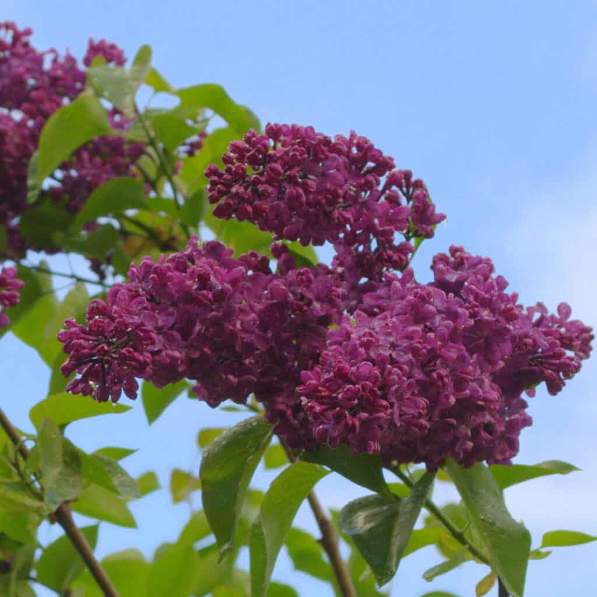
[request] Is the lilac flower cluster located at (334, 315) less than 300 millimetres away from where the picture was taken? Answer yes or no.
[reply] no
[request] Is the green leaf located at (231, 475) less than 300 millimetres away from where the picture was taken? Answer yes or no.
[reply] no
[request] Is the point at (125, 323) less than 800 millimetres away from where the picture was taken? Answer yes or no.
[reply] yes
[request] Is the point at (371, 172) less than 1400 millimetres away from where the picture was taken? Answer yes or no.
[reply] yes
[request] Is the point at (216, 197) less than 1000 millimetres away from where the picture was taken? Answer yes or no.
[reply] yes
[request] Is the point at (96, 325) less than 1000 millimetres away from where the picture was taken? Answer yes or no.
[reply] yes
